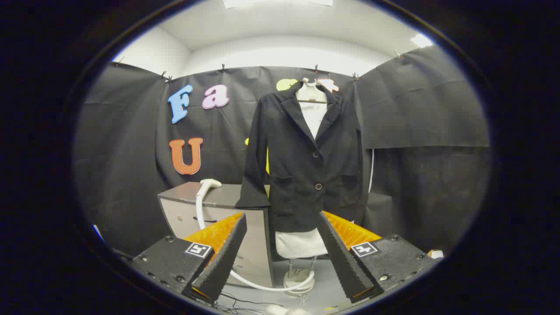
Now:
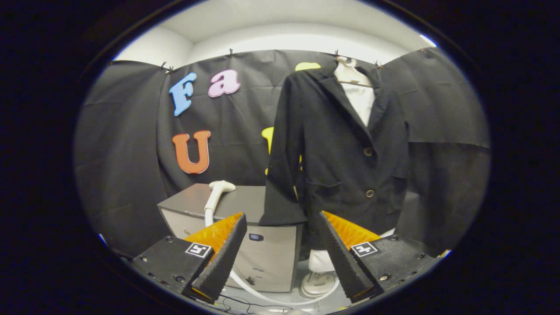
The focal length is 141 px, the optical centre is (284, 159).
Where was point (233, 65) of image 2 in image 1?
[224, 80]
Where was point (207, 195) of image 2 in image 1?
[197, 189]
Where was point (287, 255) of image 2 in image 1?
[259, 239]
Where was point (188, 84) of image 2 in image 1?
[185, 95]
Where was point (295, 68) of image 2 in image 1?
[276, 85]
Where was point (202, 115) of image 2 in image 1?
[196, 124]
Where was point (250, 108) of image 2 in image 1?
[236, 120]
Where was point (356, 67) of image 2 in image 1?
[317, 86]
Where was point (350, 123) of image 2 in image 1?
[300, 134]
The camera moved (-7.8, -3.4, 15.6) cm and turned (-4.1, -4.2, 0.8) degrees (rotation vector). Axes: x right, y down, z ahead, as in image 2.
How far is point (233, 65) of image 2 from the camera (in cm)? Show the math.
In image 1: (224, 80)
Lens distortion: too large to triangulate
Estimated depth ≈ 67.9 cm
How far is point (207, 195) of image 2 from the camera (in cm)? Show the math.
In image 1: (197, 189)
Lens distortion: too large to triangulate
Estimated depth ≈ 48.1 cm
